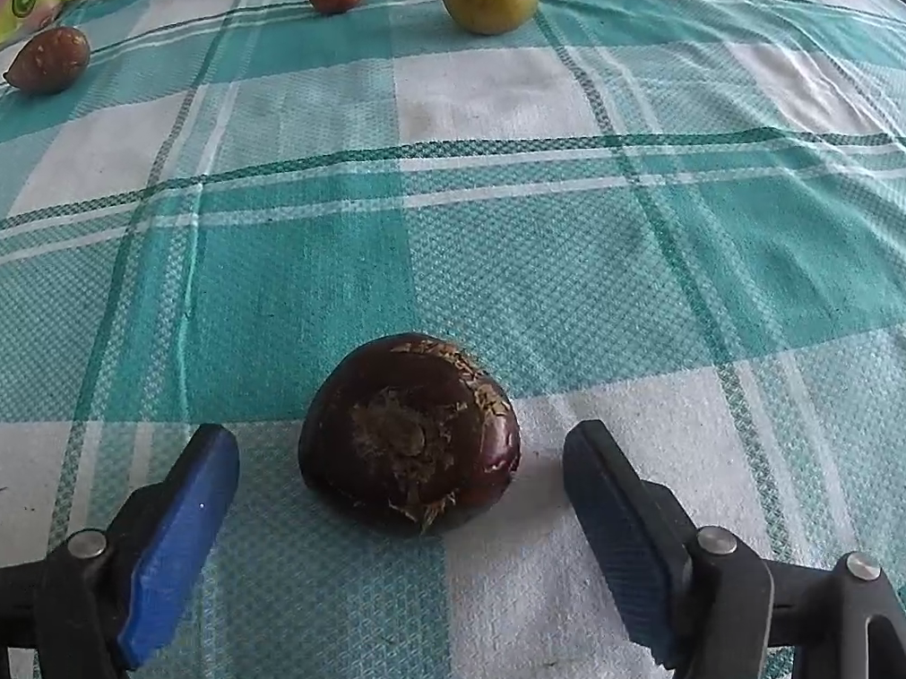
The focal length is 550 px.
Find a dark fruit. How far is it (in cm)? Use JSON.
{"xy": [409, 434], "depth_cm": 10.0}
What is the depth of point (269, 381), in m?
0.139
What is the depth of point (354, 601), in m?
0.101
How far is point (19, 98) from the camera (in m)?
0.289
